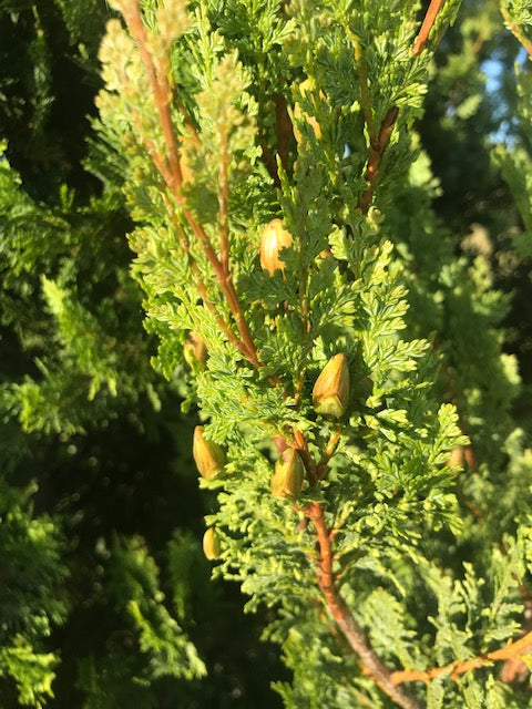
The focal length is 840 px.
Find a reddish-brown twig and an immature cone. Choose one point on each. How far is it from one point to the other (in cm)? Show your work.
Reddish-brown twig: pixel (377, 156), depth ≈ 29.9 cm
Immature cone: pixel (333, 388), depth ≈ 27.1 cm
Gap across the image ≈ 8.3 cm
Depth gap = 29.9 − 27.1 = 2.8 cm
Distance = √(gap across the image² + depth gap²) = √(8.3² + 2.8²) = 8.8 cm
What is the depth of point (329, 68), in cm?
27.9
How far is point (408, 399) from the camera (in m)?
0.295
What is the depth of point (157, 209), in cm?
24.5
